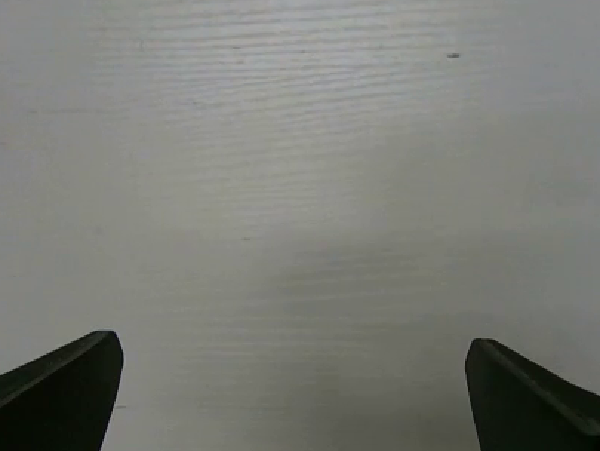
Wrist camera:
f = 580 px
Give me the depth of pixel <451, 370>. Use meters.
Looks like 0.236 m.

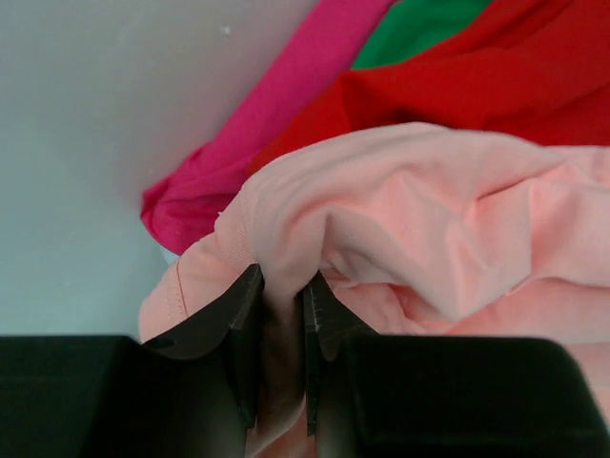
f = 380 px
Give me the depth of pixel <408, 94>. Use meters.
Looks like 0.182 m.

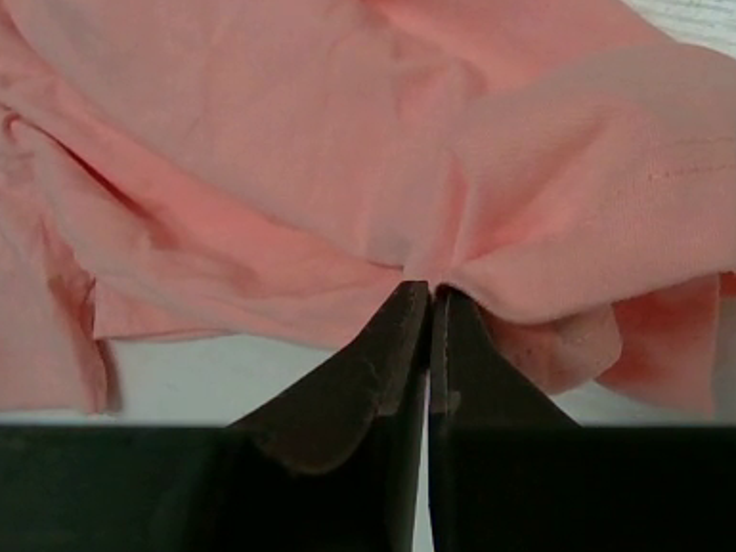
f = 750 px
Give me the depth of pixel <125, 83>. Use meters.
Looks like 0.290 m.

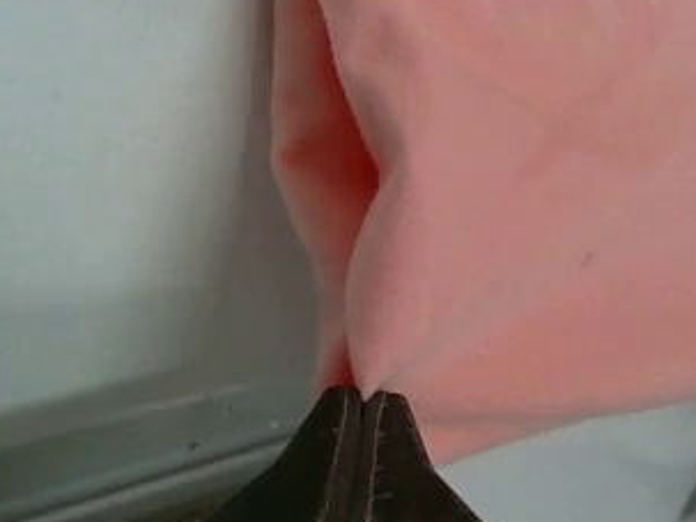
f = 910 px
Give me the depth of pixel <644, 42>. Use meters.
Looks like 0.209 m.

